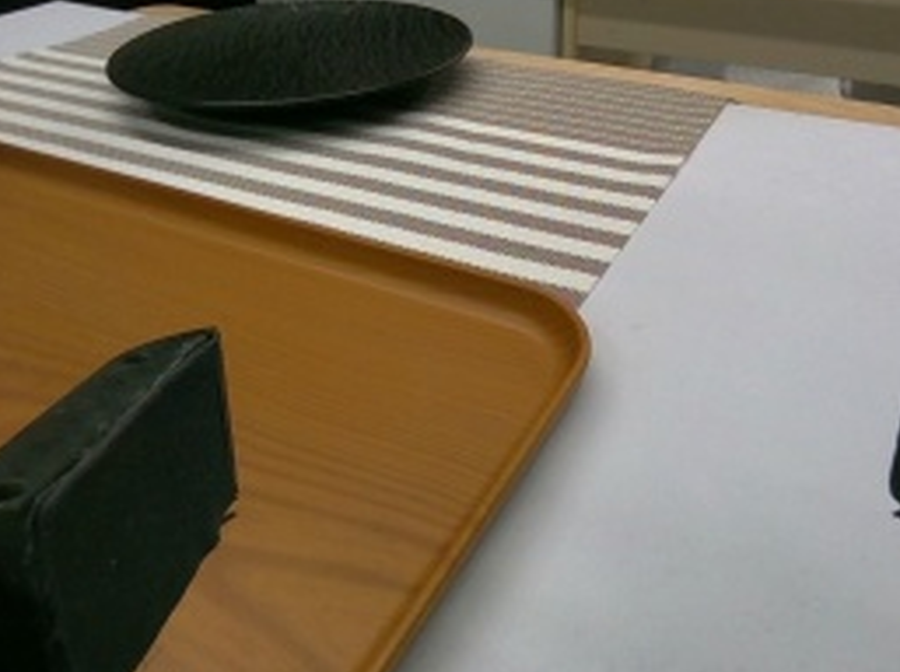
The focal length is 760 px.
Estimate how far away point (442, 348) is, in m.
0.24
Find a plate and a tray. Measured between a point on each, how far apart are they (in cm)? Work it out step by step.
Plate: pixel (278, 54), depth: about 47.7 cm
Tray: pixel (407, 362), depth: about 23.3 cm
Offset in the image plane: about 20.7 cm
Depth offset = 47.7 - 23.3 = 24.4 cm
Distance = sqrt(offset in the image plane^2 + depth offset^2) = sqrt(20.7^2 + 24.4^2) = 32.0 cm
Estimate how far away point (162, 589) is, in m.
0.08
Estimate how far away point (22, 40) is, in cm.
54.2
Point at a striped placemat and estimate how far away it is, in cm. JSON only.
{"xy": [506, 176], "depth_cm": 34.4}
